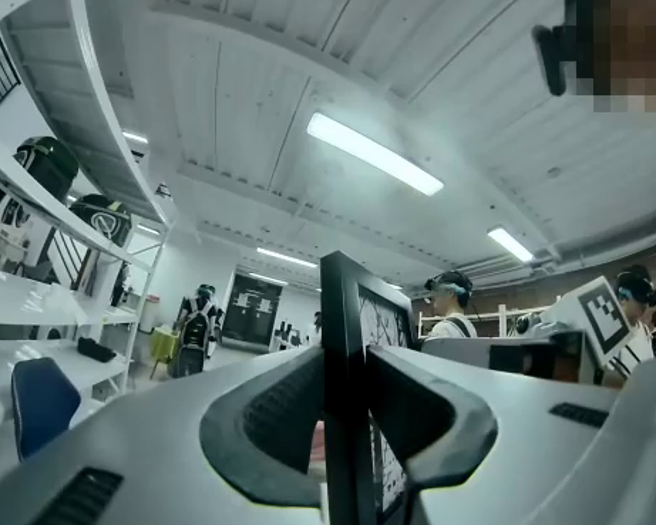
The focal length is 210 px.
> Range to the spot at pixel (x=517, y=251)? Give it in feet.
7.6
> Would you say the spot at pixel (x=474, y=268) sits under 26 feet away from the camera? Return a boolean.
true
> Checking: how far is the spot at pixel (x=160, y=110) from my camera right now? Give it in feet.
4.9
